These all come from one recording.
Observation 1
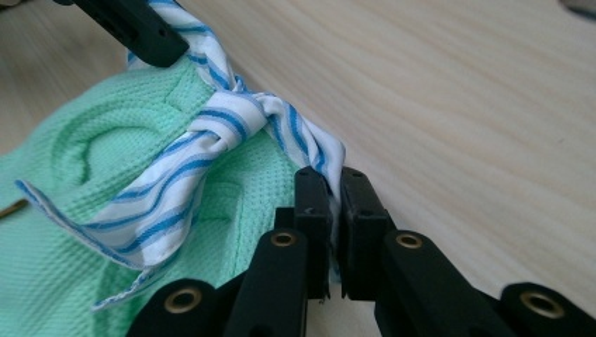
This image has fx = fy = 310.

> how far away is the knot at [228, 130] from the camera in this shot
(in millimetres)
96
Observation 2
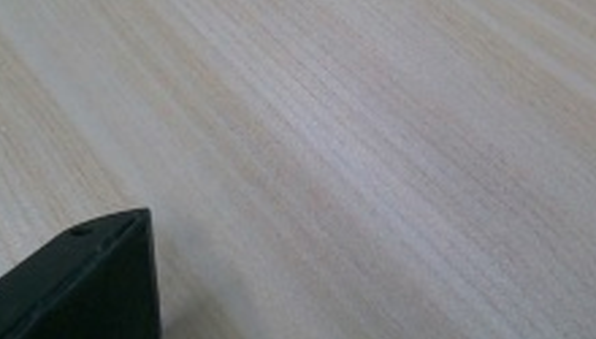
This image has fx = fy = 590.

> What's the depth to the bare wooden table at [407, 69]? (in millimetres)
123
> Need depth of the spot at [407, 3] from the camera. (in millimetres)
131
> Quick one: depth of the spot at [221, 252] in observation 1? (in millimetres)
103
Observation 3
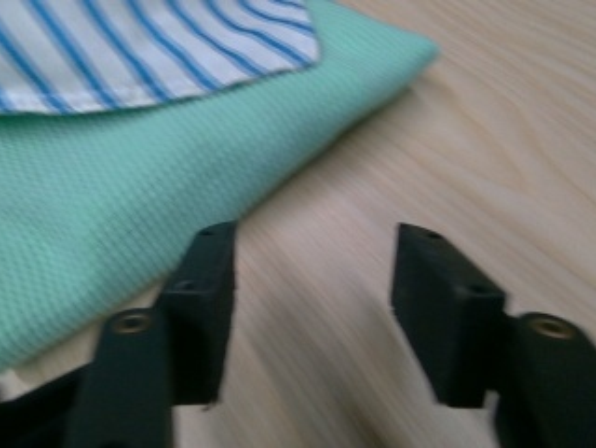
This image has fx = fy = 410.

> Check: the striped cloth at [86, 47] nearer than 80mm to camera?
No.
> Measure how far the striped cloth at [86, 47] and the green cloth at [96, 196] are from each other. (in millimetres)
51
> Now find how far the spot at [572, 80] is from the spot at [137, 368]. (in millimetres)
181
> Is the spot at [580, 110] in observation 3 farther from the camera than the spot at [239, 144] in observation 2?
Yes.
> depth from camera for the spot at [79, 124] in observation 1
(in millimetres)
130
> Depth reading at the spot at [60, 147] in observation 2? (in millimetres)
122
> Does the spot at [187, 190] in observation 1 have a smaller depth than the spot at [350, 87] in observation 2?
Yes.
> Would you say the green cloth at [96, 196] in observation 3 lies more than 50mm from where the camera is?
Yes.
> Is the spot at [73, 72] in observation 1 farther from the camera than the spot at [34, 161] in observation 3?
Yes.
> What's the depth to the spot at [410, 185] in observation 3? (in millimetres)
139
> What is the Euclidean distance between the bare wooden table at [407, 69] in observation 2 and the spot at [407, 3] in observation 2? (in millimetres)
18
